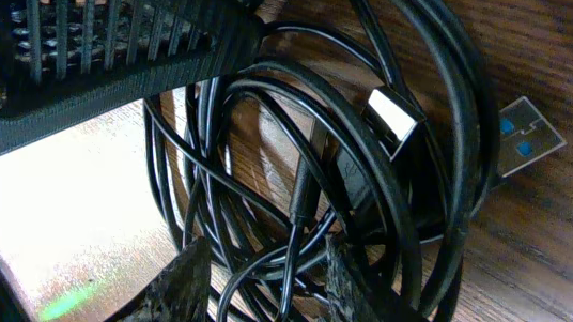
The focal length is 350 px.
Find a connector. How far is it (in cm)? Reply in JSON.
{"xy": [530, 139], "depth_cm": 7.4}
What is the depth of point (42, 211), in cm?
26.1
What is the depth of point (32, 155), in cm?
25.4
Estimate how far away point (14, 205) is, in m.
0.301
